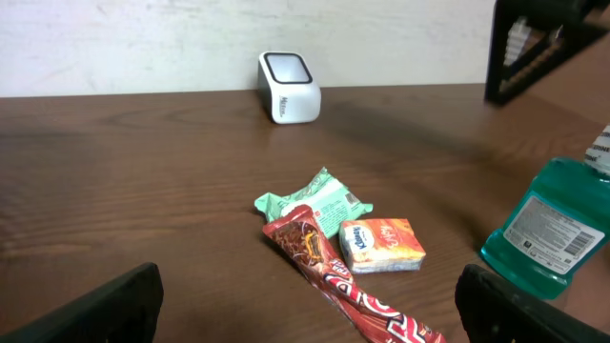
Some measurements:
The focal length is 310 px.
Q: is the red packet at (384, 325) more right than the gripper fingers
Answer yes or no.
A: Yes
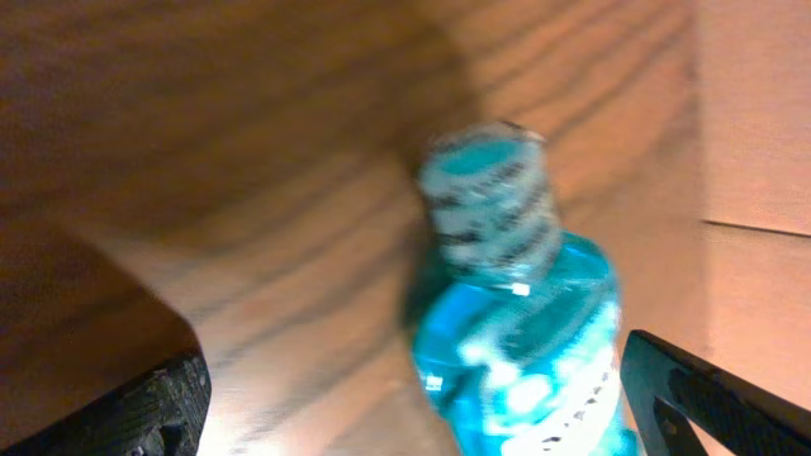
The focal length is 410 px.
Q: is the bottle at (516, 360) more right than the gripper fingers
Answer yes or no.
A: Yes
